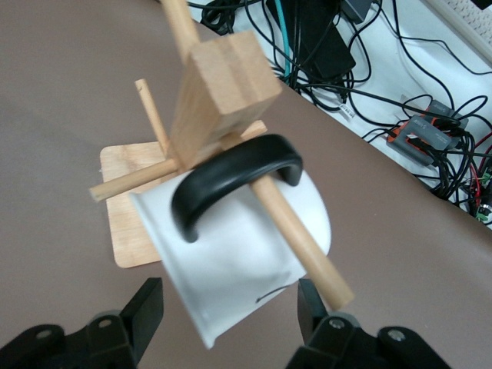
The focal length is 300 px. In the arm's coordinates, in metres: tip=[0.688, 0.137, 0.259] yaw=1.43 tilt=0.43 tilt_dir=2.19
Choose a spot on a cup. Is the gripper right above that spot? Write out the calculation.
Cup: pixel (247, 254)
Spot straight below the gripper: (229, 300)
Gap right in the picture ≈ -0.001 m
Gap up in the picture ≈ 0.025 m
Picture right, in the arm's axes = (cos(yaw), sin(yaw)) = (cos(1.43), sin(1.43)) = (0.140, 0.990)
Picture up, in the arm's axes = (-sin(yaw), cos(yaw)) = (-0.990, 0.140)
Move = gap right · picture right + gap up · picture up = -0.001 · (0.140, 0.990) + 0.025 · (-0.990, 0.140) = (-0.025, 0.003) m
New position = tip + move = (0.688, 0.137) + (-0.025, 0.003) = (0.663, 0.140) m
Distance to move = √((-0.025)² + 0.003²) = 0.025 m
Lined up (within 0.02 m)? 0.025 ≥ 0.02, so no
